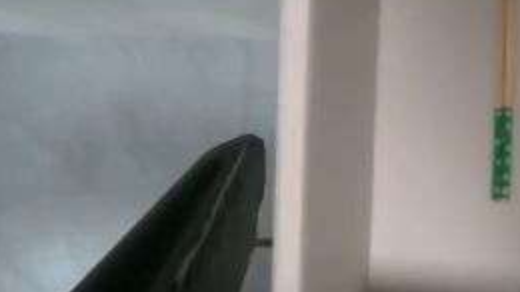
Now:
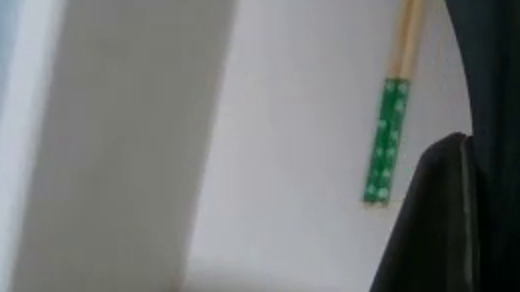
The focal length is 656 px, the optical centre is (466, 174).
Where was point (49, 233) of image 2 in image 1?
[311, 252]
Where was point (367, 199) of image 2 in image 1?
[494, 197]
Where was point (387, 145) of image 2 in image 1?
[503, 156]
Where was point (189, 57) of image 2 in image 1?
[360, 118]
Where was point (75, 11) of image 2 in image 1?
[312, 111]
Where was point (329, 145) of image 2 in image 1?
[461, 162]
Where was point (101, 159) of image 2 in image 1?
[328, 199]
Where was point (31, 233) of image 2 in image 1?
[306, 253]
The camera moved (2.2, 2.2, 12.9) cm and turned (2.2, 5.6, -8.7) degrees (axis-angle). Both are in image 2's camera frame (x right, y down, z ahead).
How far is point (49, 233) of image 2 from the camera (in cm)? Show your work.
Match in image 1: (311, 252)
Lens distortion: small
Without the rotation = (311, 252) rotated by (-2.2, -5.6, 8.7) degrees = (228, 250)
Shift in x = 228 - 49 = 179 px
Pixels from centre = 228 - 466 = -238 px
Depth = (focal length · move right - pixels from centre · move ahead) / shift = (656 · 2.2 - (-238) · 12.9) / 179 = (1443.2 - (-3070.2)) / 179 = 4513.4 / 179 = 25.2 cm
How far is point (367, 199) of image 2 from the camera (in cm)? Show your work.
Match in image 1: (494, 197)
Lens distortion: small
Without the rotation = (494, 197) rotated by (-2.2, -5.6, 8.7) degrees = (424, 221)
Shift in x = 424 - 367 = 57 px
Pixels from centre = 424 - 466 = -42 px
Depth = (focal length · move right - pixels from centre · move ahead) / shift = (656 · 2.2 - (-42) · 12.9) / 57 = (1443.2 - (-541.8)) / 57 = 1985 / 57 = 34.8 cm
